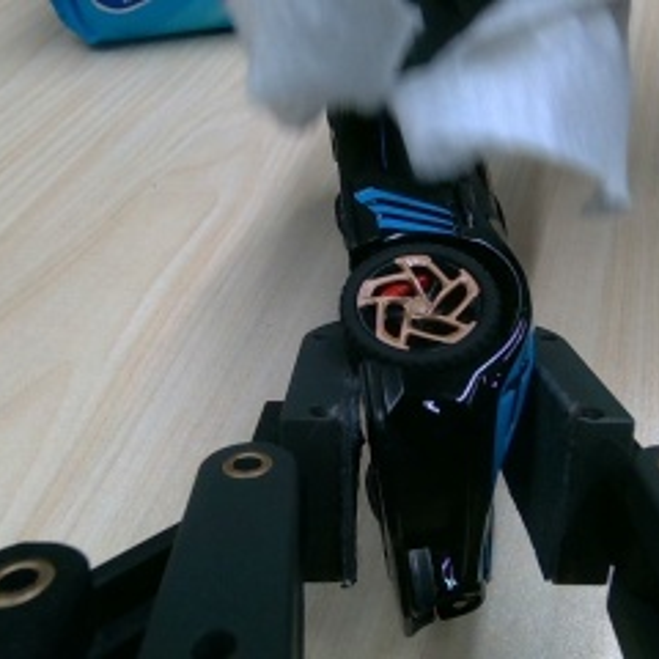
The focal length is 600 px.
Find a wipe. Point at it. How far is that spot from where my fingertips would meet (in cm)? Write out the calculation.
Where the fingertips would meet: pixel (430, 363), depth ~ 11.2 cm
Wipe: pixel (520, 89), depth ~ 9.0 cm
Ahead = object depth - fingertip depth = 9.0 - 11.2 = -2.2 cm
Right of the fingertips ~ 1.2 cm
Down from the fingertips ~ -4.3 cm
Distance = sqrt(ahead**2 + right**2 + down**2) = sqrt((-2.2)**2 + 1.2**2 + (-4.3)**2) = 5.0 cm
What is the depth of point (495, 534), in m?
0.119
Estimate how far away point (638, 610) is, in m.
0.067
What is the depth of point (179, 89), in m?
0.237
